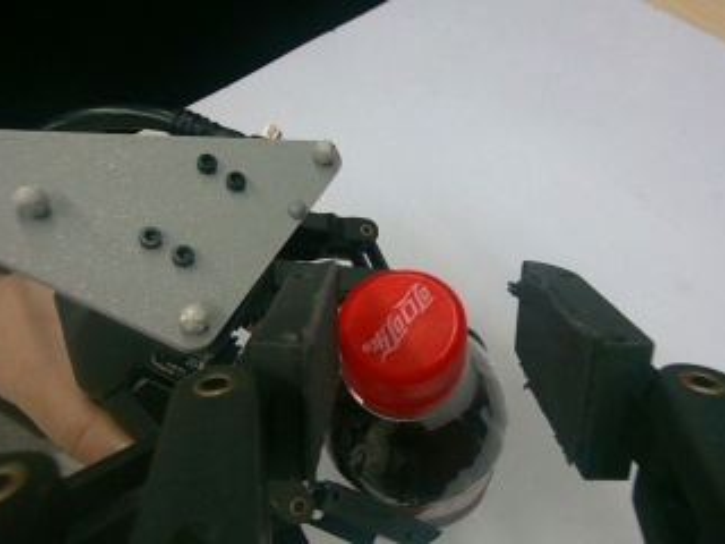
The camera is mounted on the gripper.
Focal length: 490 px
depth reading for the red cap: 10.2 cm
